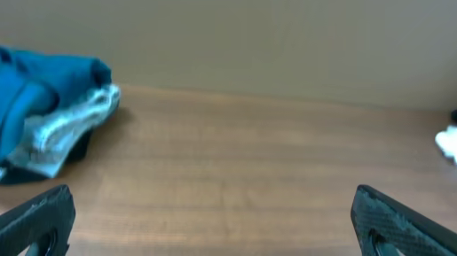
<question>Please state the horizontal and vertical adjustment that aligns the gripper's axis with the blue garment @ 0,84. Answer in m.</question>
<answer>Left by 0.246 m / down by 0.059 m.</answer>
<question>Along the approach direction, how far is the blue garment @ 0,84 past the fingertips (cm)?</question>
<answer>22.8 cm.</answer>
